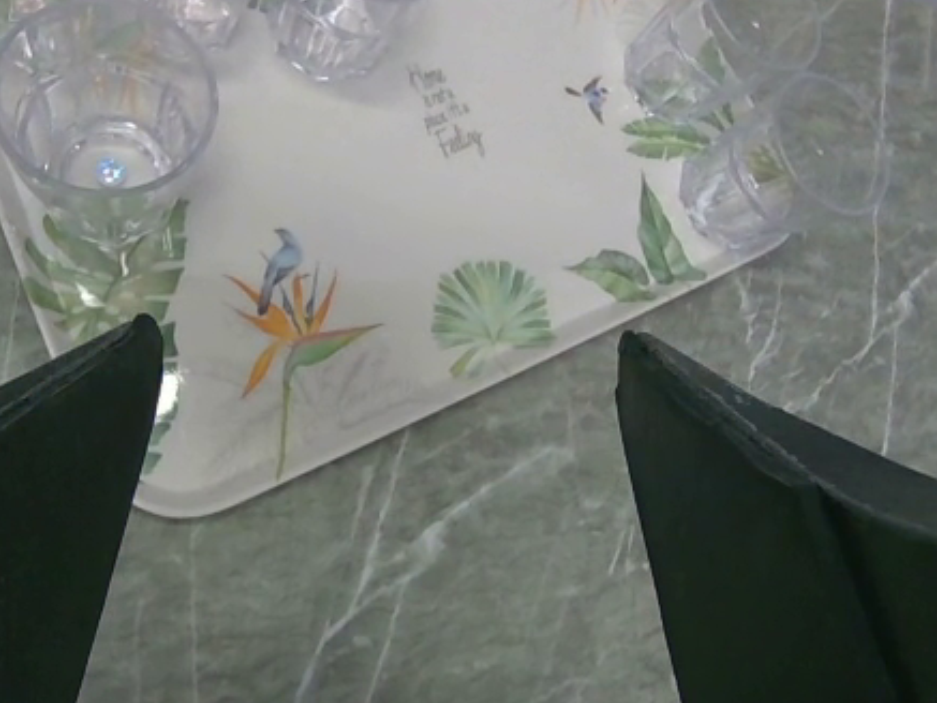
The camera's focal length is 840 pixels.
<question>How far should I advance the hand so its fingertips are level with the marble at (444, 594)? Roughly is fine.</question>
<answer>approx. 4 centimeters</answer>
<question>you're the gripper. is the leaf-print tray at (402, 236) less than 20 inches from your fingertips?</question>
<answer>yep</answer>
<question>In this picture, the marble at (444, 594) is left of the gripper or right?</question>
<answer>right</answer>
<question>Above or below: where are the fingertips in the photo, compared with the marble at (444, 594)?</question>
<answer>above</answer>
